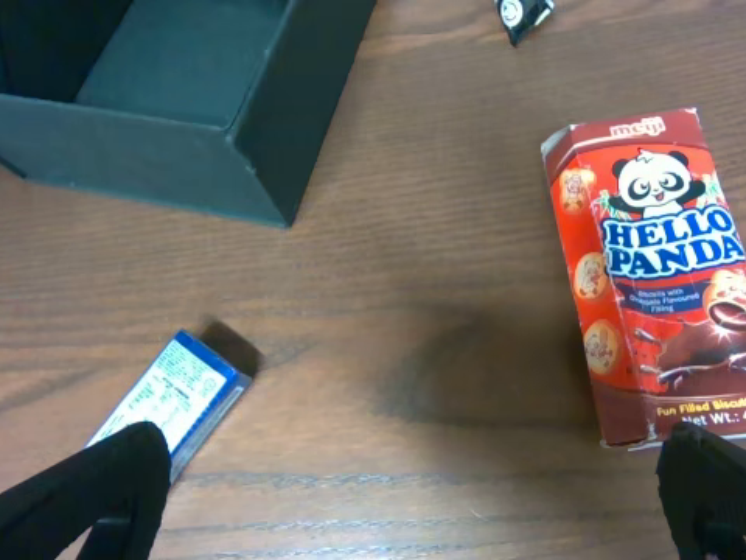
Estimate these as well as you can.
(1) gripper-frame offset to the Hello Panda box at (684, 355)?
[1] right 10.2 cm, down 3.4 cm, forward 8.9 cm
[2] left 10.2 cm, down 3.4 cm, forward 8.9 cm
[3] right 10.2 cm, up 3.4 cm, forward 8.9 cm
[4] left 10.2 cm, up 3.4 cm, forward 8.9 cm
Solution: 1
